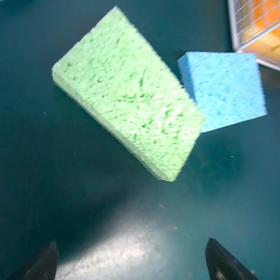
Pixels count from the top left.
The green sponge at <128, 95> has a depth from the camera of 11.5 centimetres.
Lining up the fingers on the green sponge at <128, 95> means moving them 0.1 centimetres to the left and 7.1 centimetres up.
